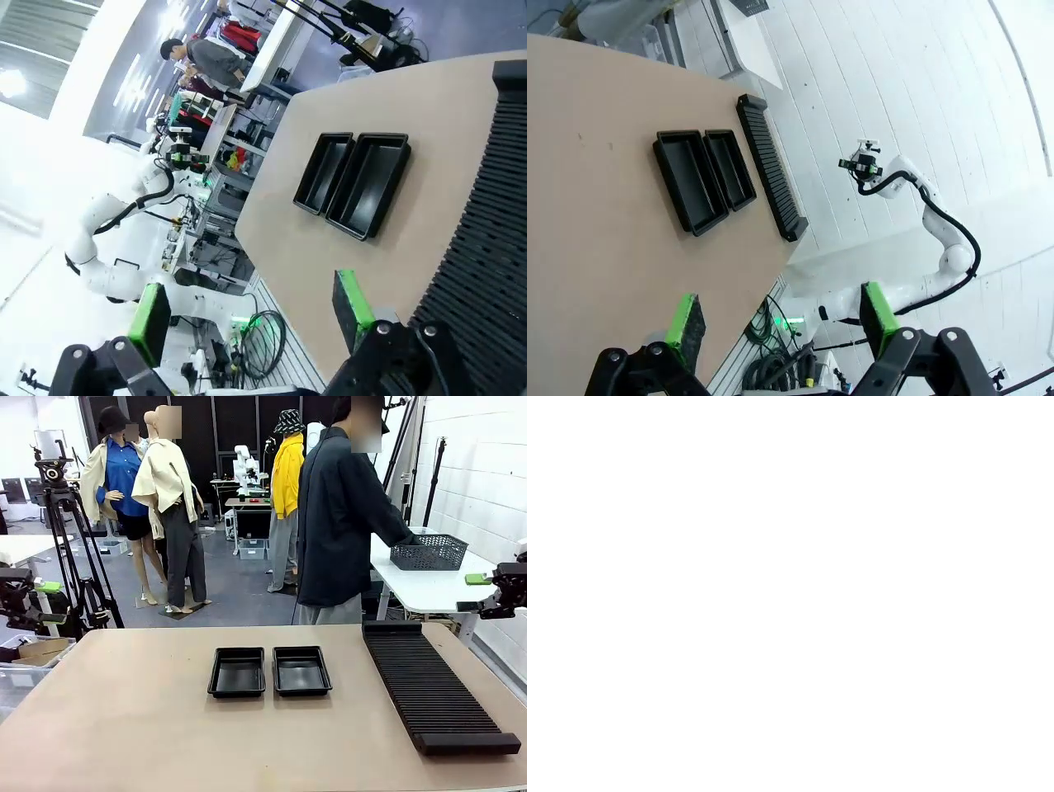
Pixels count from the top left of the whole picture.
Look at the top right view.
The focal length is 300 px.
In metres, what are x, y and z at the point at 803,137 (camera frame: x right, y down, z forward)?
(0.090, -0.454, 2.058)

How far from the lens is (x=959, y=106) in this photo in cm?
175.9

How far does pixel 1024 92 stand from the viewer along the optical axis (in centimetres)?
160.7

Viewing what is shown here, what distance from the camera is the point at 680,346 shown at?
0.10m

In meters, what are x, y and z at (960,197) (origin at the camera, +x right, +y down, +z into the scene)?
(1.213, -0.033, 1.889)

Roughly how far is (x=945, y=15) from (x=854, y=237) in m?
1.78

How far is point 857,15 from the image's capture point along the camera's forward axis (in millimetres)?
1779

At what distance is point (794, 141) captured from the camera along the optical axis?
207.6 cm

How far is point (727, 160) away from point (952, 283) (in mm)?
832

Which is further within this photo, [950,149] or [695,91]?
[950,149]

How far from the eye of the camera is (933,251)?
1.93m

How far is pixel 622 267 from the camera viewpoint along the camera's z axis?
1.142ft

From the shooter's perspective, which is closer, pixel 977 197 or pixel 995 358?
pixel 977 197

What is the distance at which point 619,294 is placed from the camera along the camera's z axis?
32.7cm

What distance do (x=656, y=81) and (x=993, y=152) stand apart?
6.948 ft

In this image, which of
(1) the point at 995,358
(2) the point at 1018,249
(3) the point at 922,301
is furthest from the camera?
(1) the point at 995,358

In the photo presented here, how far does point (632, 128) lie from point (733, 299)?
0.37 m

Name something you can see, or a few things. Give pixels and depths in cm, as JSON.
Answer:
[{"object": "trays", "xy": [690, 181], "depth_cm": 54.6}]
